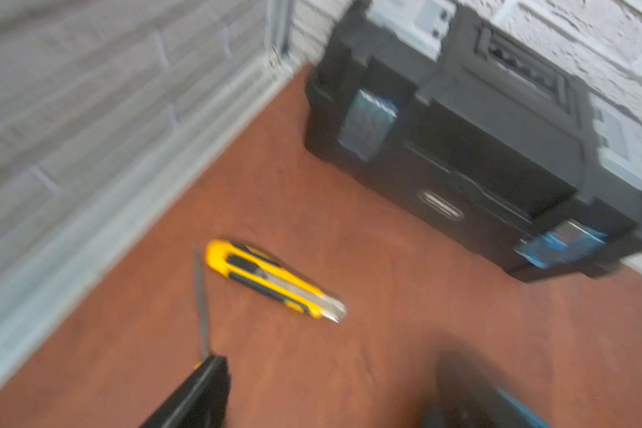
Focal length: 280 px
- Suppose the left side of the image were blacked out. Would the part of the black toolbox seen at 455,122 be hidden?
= no
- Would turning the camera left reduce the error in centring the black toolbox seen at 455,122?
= no
